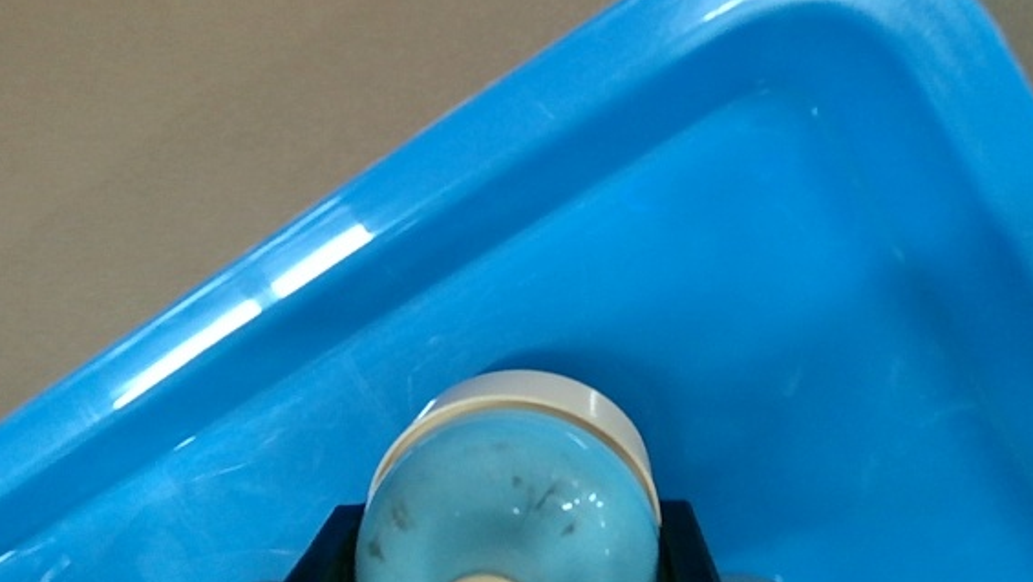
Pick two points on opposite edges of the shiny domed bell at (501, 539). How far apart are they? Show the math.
Actual span ~ 5.3 cm
Endpoints: (359, 539), (659, 539)
Span in pixels = 659 - 359 = 300 px
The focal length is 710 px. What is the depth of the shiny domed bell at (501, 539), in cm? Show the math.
Depth = focal length * actual span / span in pixels = 710 * 5.3 / 300 = 12.5 cm
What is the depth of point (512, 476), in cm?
11.7
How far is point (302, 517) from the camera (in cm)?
17.5
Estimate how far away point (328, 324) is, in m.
0.155
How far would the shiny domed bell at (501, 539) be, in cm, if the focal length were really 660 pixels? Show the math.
Depth = focal length * actual span / span in pixels = 660 * 5.3 / 300 = 11.7 cm
